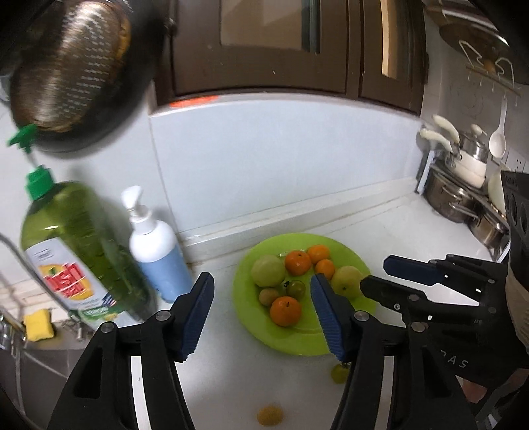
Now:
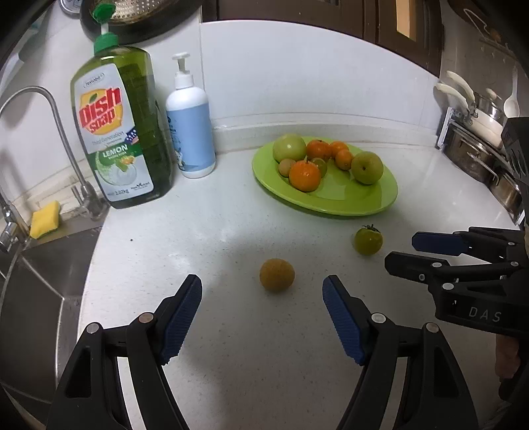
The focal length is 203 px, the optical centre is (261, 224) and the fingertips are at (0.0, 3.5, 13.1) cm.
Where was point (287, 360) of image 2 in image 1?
out of view
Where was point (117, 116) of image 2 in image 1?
[86, 288]
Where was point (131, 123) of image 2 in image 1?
[103, 292]
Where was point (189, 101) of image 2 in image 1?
[157, 252]
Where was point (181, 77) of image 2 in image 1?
[140, 222]
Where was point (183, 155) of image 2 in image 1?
[163, 293]
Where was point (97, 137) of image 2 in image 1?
[73, 301]
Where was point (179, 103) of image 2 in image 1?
[146, 255]
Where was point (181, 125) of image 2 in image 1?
[154, 274]
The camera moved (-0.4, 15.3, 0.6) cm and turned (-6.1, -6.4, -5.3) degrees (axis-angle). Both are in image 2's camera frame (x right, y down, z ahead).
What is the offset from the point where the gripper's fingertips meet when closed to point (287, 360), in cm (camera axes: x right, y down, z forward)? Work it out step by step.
In image 1: out of view, so can't triangulate
Depth ≈ 12.3 cm
Right of the camera ≈ 1.9 cm
Down from the camera ≈ 9.8 cm
From the fingertips = (right, down, depth) − fingertips = (1.9, 9.8, 12.3) − (0.0, 3.5, 13.1) = (1.9, 6.3, -0.8) cm
Between the fingers? no
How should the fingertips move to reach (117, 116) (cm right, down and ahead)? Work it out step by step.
In image 1: (86, 288)
Lens distortion: too large to triangulate
Depth ≈ 16.0 cm
Right of the camera ≈ -16.2 cm
Down from the camera ≈ -12.1 cm
From the fingertips = (right, down, depth) − fingertips = (-16.2, -12.1, 16.0) − (0.0, 3.5, 13.1) = (-16.2, -15.6, 2.9) cm
Between the fingers? no
